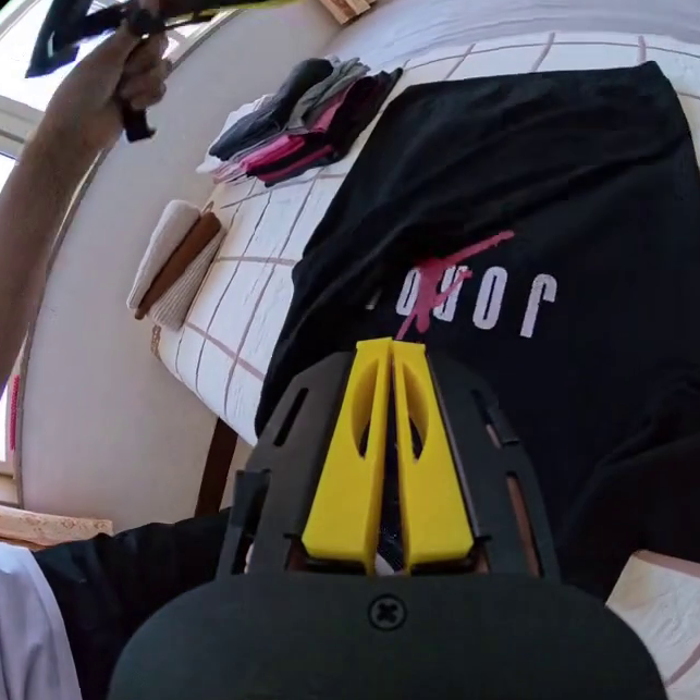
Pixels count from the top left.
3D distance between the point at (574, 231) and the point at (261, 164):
640 mm.
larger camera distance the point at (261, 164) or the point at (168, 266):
The point at (168, 266).
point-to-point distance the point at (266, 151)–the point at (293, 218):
181 mm.
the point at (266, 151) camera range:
557 mm.
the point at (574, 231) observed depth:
206 mm.
